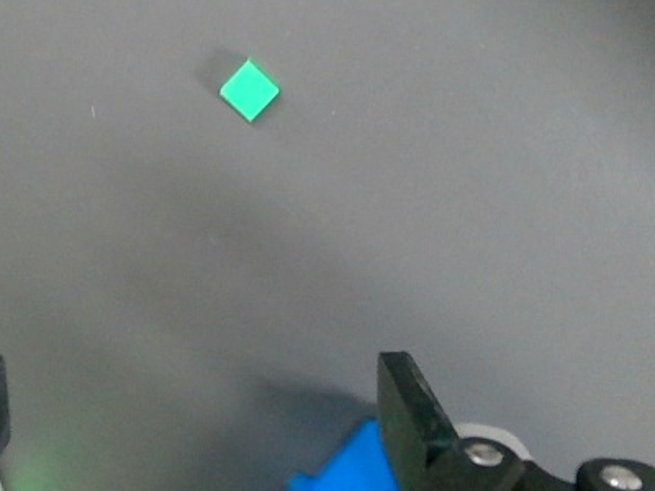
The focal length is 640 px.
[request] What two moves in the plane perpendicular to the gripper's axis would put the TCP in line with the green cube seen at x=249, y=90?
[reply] 0.9 inches to the right, 3.3 inches up.
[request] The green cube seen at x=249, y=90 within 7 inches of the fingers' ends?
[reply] No.
